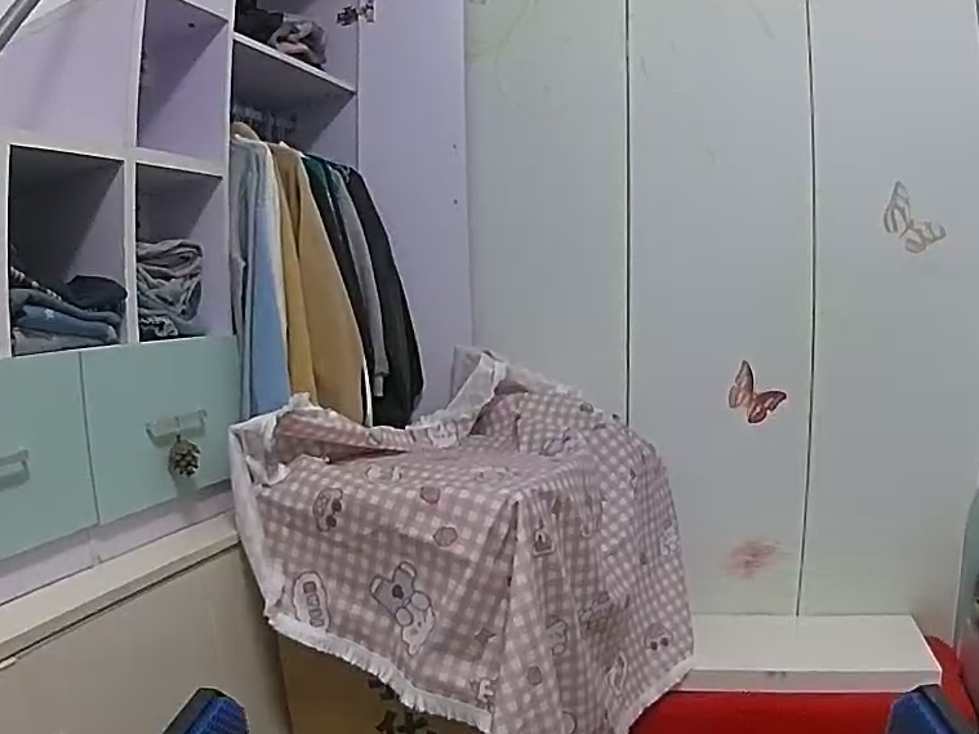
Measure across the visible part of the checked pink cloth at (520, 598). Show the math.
Real size ≈ 71.4 cm
Edge pixels: (355, 423), (634, 719)
Size in the image = √((634 − 355)² + (719 − 423)²) = 407 px
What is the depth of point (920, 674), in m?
1.418
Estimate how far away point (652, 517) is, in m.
1.569
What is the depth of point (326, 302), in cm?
138.9
